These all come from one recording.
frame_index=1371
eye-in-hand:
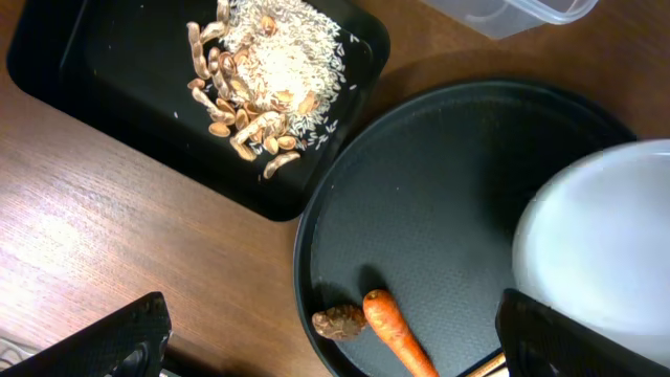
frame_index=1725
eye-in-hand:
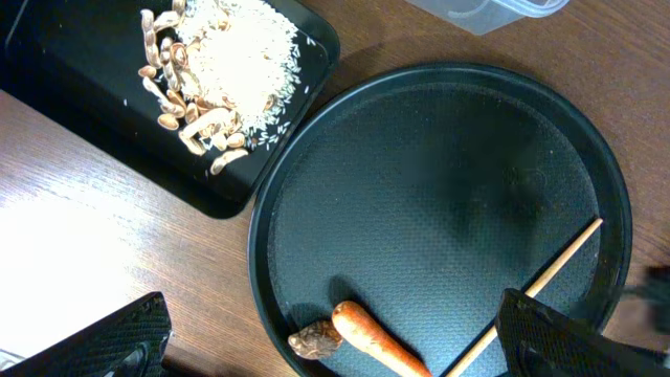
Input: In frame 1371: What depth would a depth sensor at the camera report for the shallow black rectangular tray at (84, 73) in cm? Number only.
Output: 30.8
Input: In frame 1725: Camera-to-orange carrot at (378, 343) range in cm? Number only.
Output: 33.4
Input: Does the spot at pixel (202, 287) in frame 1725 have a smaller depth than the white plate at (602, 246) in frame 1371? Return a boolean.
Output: false
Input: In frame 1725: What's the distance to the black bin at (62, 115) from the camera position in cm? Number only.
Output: 30.3
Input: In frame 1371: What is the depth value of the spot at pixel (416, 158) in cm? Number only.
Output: 32.3
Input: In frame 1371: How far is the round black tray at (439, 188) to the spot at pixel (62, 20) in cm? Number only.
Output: 37.2
